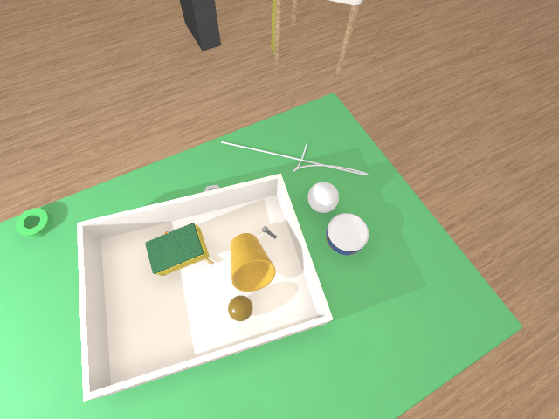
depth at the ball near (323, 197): 64.0 centimetres.
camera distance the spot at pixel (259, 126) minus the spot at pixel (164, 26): -123.6 centimetres.
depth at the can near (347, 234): 63.7 centimetres.
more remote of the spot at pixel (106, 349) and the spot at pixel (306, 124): The spot at pixel (306, 124).
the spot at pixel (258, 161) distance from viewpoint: 74.7 centimetres.
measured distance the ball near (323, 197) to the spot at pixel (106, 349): 48.9 centimetres.
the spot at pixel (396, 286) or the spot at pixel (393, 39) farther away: The spot at pixel (393, 39).
